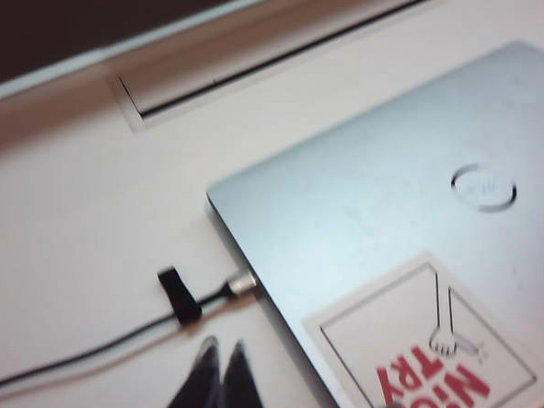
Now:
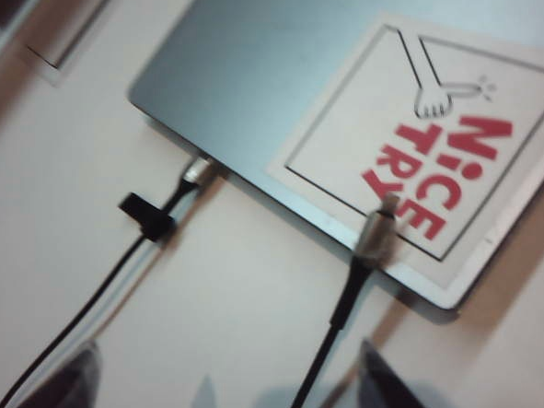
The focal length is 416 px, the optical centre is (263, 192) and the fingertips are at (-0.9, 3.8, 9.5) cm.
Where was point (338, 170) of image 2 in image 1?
[360, 355]
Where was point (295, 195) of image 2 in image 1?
[319, 355]
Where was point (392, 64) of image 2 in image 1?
[424, 296]
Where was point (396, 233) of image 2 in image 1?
out of view
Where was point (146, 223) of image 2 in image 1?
[177, 303]
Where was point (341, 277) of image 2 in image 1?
out of view
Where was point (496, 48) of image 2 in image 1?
[497, 328]
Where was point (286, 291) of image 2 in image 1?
out of view
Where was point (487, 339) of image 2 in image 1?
out of view
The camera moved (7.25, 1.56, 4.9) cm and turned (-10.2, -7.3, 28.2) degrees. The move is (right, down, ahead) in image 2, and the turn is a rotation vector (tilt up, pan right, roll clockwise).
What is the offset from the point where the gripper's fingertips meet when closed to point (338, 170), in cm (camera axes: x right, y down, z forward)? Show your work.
In image 1: (360, 355)
Lens distortion: small
Corrected for the turn = (360, 355) rotated by (10.2, 7.3, -28.2) degrees = (460, 206)
Disparity in x = 460 - 338 = 122 px
Pixels from centre = 460 - 263 = 197 px
Depth = (focal length * move right - pixels from centre * move ahead) / disparity = (416 * 7.25 - 197 * 4.9) / 122 = (3016 - 965.3) / 122 = 2050.7 / 122 = 16.8 cm
Right of the camera = (x - centre x) * depth / focal length = (338 - 263) * 16.8 / 416 = 3.0 cm
Down from the camera = (y - centre y) * depth / focal length = (170 - 192) * 16.8 / 416 = -0.9 cm
Offset = (right, down, depth) - fingertips = (3.0, -0.9, 16.8) - (-0.9, 3.8, 9.5) = (3.9, -4.7, 7.3) cm
Between the fingers? no
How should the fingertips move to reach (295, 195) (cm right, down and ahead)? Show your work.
In image 1: (319, 355)
Lens distortion: small
Corrected for the turn = (319, 355) rotated by (10.2, 7.3, -28.2) degrees = (421, 224)
Disparity in x = 421 - 295 = 126 px
Pixels from centre = 421 - 263 = 158 px
Depth = (focal length * move right - pixels from centre * move ahead) / disparity = (416 * 7.25 - 158 * 4.9) / 126 = (3016 - 774.2) / 126 = 2241.8 / 126 = 17.8 cm
Right of the camera = (x - centre x) * depth / focal length = (295 - 263) * 17.8 / 416 = 1.4 cm
Down from the camera = (y - centre y) * depth / focal length = (195 - 192) * 17.8 / 416 = 0.1 cm
Offset = (right, down, depth) - fingertips = (1.4, 0.1, 17.8) - (-0.9, 3.8, 9.5) = (2.3, -3.7, 8.3) cm
Between the fingers? no
